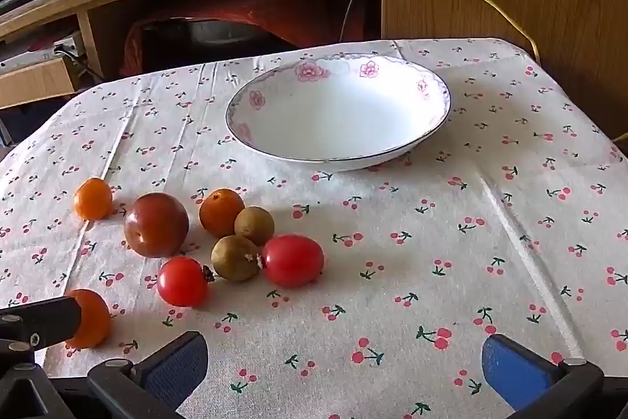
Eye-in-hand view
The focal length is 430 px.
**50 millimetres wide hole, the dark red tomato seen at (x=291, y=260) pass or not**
Yes

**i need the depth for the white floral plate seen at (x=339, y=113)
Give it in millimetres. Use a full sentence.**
The white floral plate seen at (x=339, y=113) appears at a camera distance of 366 millimetres.

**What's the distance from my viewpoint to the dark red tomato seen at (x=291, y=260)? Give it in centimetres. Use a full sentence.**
The z-distance from the camera to the dark red tomato seen at (x=291, y=260) is 23.0 centimetres.

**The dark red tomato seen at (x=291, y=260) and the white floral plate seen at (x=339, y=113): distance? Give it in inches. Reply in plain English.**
Straight-line distance, the dark red tomato seen at (x=291, y=260) to the white floral plate seen at (x=339, y=113): 7.2 inches.

